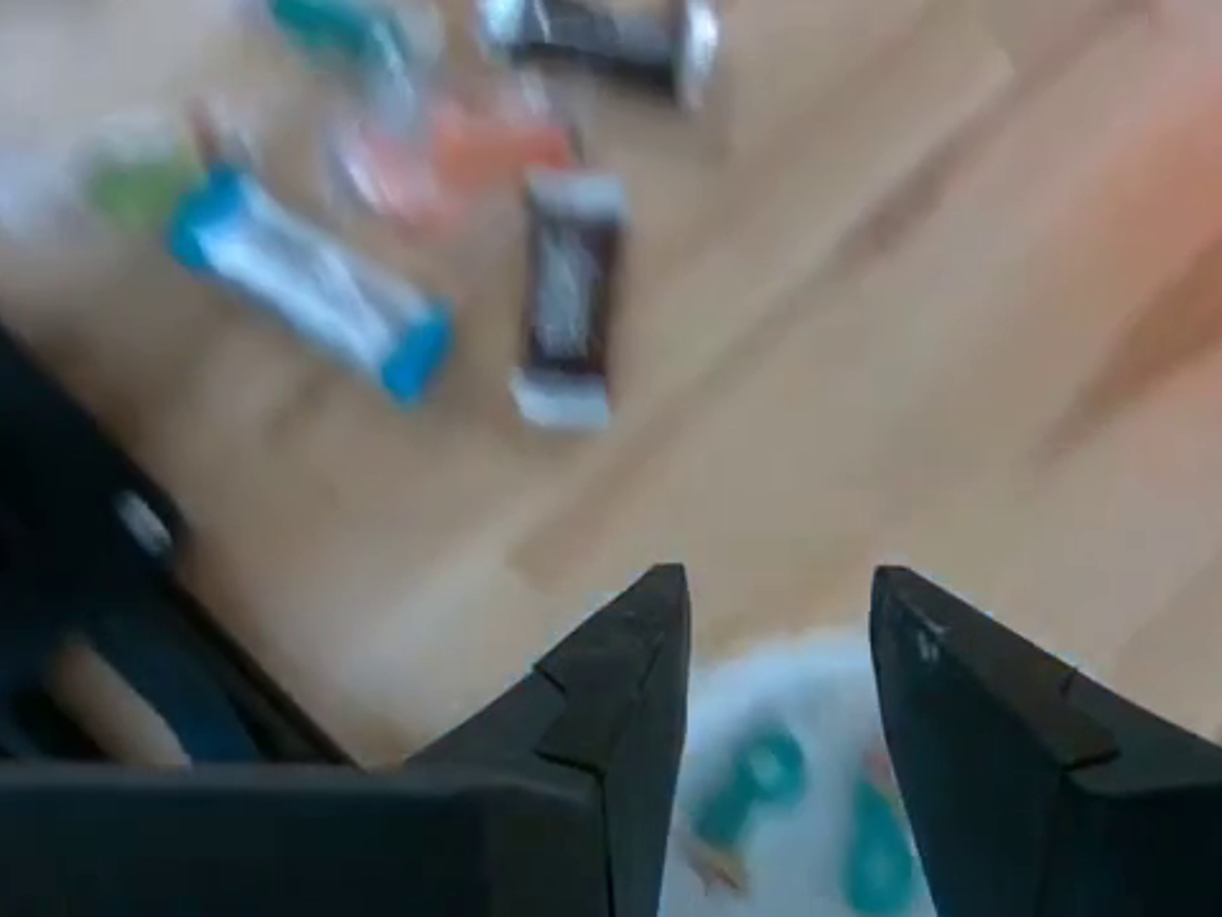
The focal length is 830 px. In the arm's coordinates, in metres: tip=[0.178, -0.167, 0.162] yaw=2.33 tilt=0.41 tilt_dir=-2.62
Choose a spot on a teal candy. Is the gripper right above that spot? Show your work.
Teal candy: pixel (879, 864)
Going straight down, the gripper lands at: (694, 544)
Error right in the image ≈ 0.066 m
Error up in the image ≈ -0.116 m
Image right, in the arm's axes = (cos(yaw), sin(yaw)) = (cos(2.33), sin(2.33)) = (-0.688, 0.725)
Image up, in the arm's axes = (-sin(yaw), cos(yaw)) = (-0.725, -0.688)
Move = error right * image right + error up * image up = 0.066 * (-0.688, 0.725) + (-0.116) * (-0.725, -0.688) = (0.039, 0.128) m
New position = tip + move = (0.178, -0.167) + (0.039, 0.128) = (0.217, -0.039) m
Distance to move = sqrt(0.039^2 + 0.128^2) = 0.134 m
Lined up (within 0.02 m)? 0.134 >= 0.02, so no
